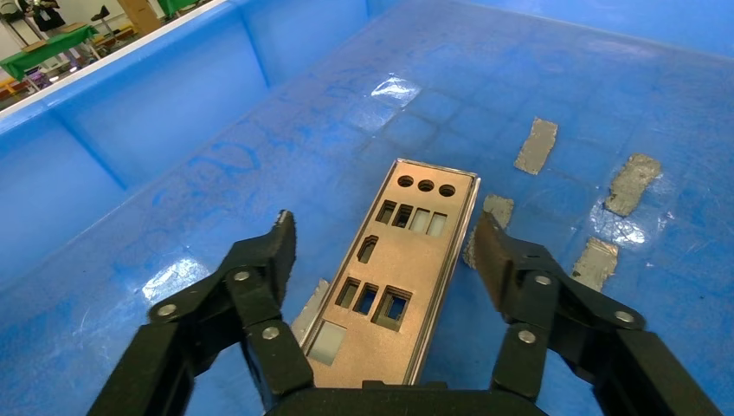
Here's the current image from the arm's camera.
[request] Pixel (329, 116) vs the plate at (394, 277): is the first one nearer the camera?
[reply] no
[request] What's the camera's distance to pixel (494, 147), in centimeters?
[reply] approx. 24.6 cm
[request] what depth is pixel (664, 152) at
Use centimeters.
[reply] approx. 22.5 cm
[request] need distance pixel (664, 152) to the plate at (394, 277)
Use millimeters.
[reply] approx. 185 mm
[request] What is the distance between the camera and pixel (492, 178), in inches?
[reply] approx. 9.1 in
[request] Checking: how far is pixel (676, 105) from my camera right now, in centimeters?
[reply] approx. 24.8 cm
